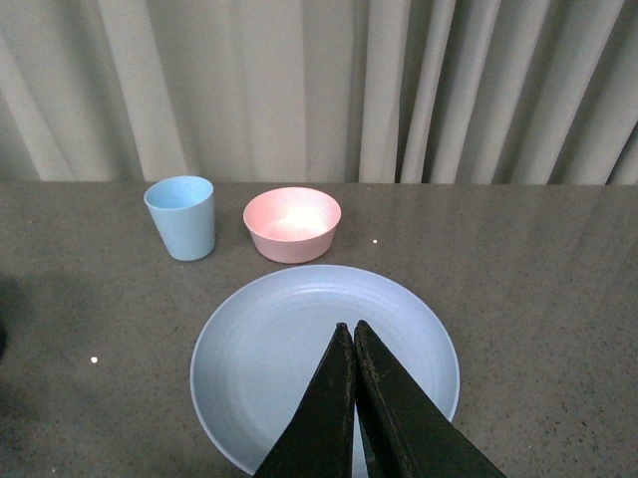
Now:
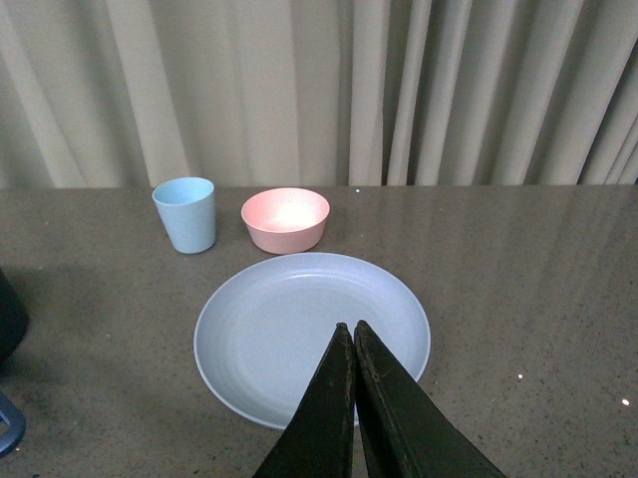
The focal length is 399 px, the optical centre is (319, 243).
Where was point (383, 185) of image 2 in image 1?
[396, 183]
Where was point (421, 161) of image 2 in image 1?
[438, 158]
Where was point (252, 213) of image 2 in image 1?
[255, 217]
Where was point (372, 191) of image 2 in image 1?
[385, 190]
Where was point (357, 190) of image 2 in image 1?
[368, 188]
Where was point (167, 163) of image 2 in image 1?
[163, 156]
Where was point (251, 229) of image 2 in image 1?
[254, 235]
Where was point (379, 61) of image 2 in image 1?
[398, 47]
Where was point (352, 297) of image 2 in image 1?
[367, 316]
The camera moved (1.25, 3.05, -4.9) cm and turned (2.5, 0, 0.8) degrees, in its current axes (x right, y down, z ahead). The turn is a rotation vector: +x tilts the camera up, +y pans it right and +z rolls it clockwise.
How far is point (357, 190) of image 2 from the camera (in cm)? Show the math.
Match in image 1: (368, 188)
Lens distortion: small
Without the rotation = (368, 188) rotated by (-2.5, 0, -0.8) degrees = (367, 205)
Shift in y = 205 - 190 = 15 px
Pixels from centre = 205 - 243 = -38 px
Depth = (focal length × move down - pixels from centre × move ahead) / shift = (399 × 3.05 - (-38) × (-4.9)) / 15 = (1216.95 - 186.2) / 15 = 1030.75 / 15 = 68.7 cm
